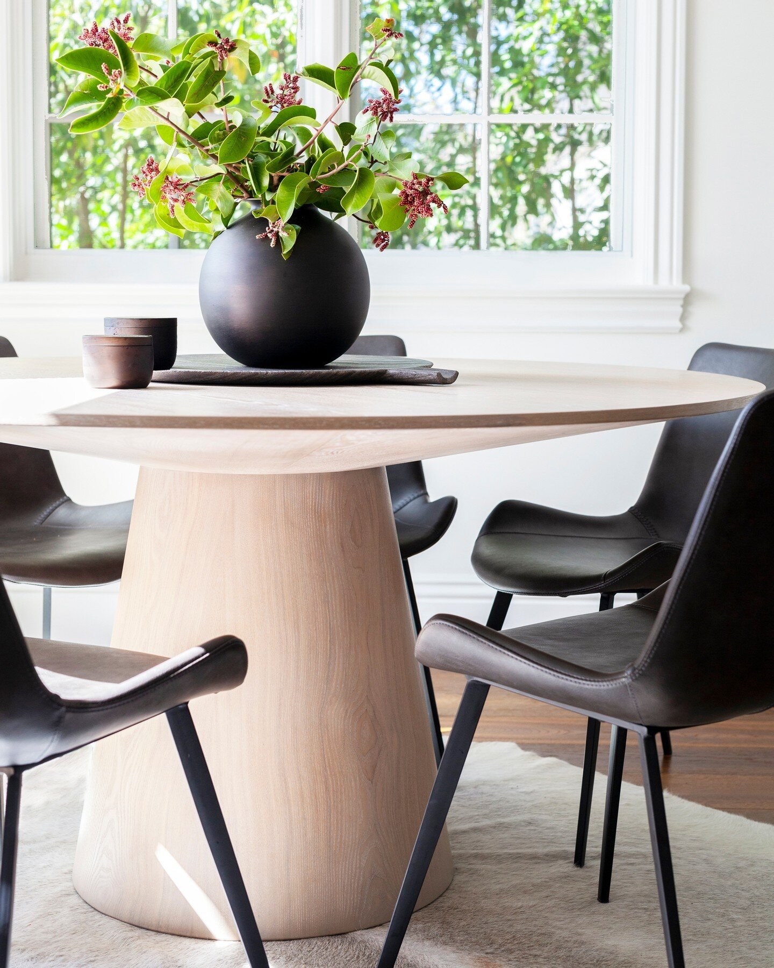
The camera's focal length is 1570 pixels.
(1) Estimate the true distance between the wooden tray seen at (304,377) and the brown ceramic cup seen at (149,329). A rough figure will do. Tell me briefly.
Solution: About 0.3 m, straight-line.
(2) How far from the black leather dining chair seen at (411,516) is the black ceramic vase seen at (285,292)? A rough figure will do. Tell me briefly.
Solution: Looks like 0.8 m.
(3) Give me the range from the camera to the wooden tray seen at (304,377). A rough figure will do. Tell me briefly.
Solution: Estimated at 2.2 m.
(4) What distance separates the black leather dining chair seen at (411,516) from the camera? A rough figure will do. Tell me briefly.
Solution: 3.0 m from the camera.
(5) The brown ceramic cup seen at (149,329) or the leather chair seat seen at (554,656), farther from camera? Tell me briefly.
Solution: My answer is the brown ceramic cup.
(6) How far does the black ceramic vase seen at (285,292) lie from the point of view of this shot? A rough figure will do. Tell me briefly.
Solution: That's 2.3 m.
